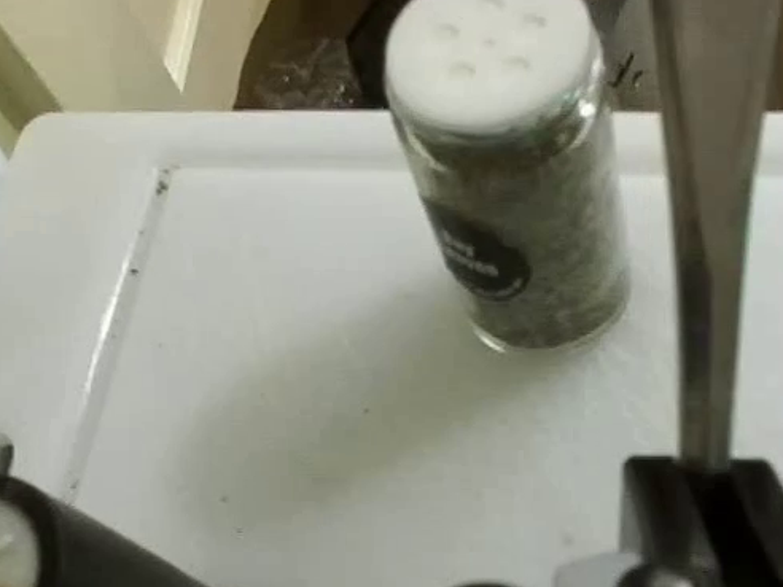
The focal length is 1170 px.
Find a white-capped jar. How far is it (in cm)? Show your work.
Pixel: (553, 244)
Endpoints: (410, 168), (613, 143)
Apparent span = sqrt((613 - 410)^2 + (168 - 143)^2) = 205 px
True span ≈ 4.2 cm
Distance from the camera = focal length * true span / apparent span = 1170 * 4.2 / 205 = 24.0 cm
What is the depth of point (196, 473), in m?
0.294
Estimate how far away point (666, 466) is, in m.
0.164
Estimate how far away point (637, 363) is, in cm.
28.5
